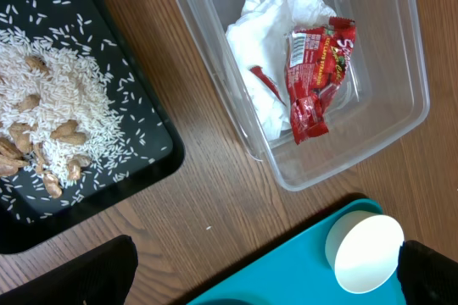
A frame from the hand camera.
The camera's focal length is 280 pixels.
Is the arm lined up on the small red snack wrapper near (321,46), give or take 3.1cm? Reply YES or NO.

NO

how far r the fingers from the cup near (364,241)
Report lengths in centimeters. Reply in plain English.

About 32.6cm from the cup near (364,241).

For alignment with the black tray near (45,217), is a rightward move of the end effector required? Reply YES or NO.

NO

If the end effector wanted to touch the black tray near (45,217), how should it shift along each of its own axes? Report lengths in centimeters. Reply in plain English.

Move 22.4cm left, 10.6cm down and 14.6cm forward.

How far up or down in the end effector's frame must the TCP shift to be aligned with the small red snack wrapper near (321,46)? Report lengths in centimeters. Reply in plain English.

Go 4.9cm up.

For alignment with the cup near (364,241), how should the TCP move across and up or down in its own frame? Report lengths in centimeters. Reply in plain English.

Shift 13.2cm right and 20.5cm down.

